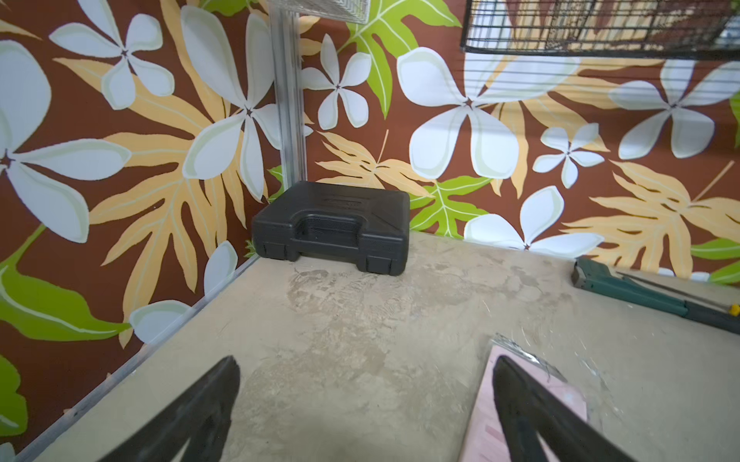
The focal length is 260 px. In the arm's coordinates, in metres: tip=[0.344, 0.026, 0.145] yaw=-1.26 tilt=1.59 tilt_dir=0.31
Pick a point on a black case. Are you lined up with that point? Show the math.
Black case: at (332, 226)
Going straight down, the gripper lands: below the image
Gap right in the image ~ -0.049 m
Gap up in the image ~ 0.280 m
Image right, in the arm's axes = (cos(yaw), sin(yaw)) = (cos(-1.26), sin(-1.26)) = (0.306, -0.952)
Image up, in the arm's axes = (-sin(yaw), cos(yaw)) = (0.952, 0.306)
Move = gap right * image right + gap up * image up = -0.049 * (0.306, -0.952) + 0.280 * (0.952, 0.306) = (0.252, 0.132) m
New position = tip + move = (0.344, 0.026) + (0.252, 0.132) = (0.596, 0.158) m
Distance to move = sqrt(0.252**2 + 0.132**2) = 0.284 m
Lined up (within 0.02 m)? 0.284 >= 0.02, so no
